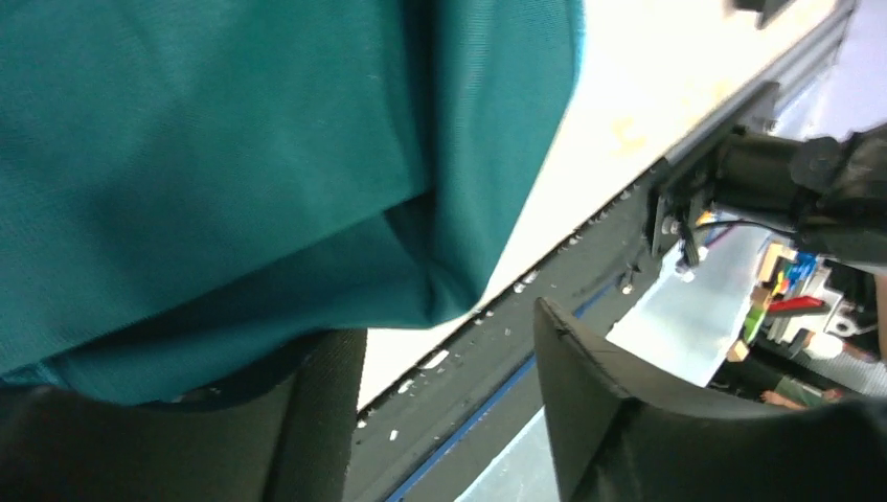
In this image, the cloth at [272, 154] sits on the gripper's left.
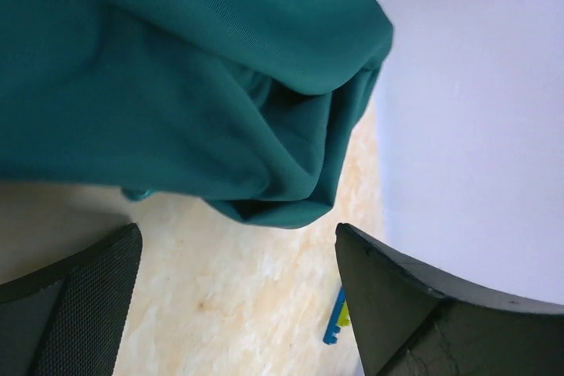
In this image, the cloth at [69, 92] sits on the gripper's left.
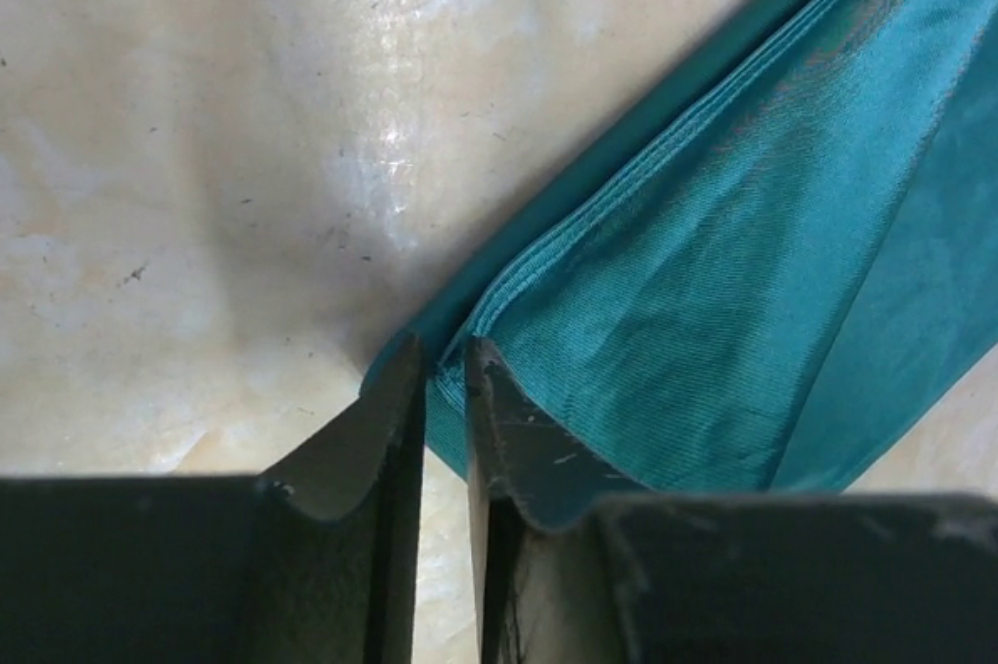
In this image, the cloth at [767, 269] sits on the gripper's right.
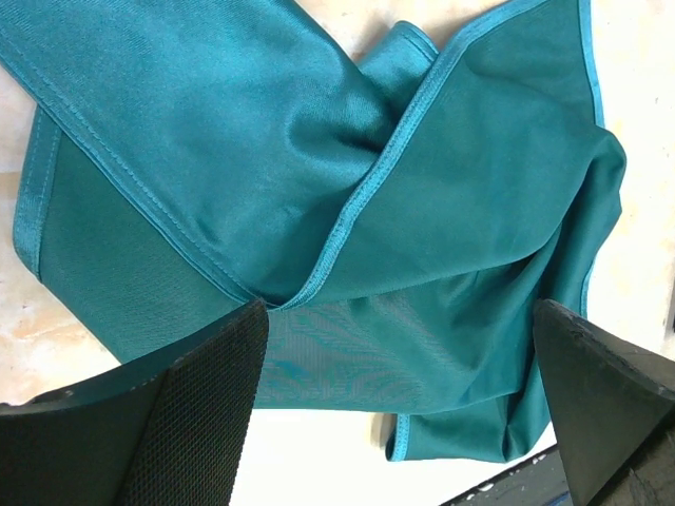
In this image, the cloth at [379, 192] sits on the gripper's left.
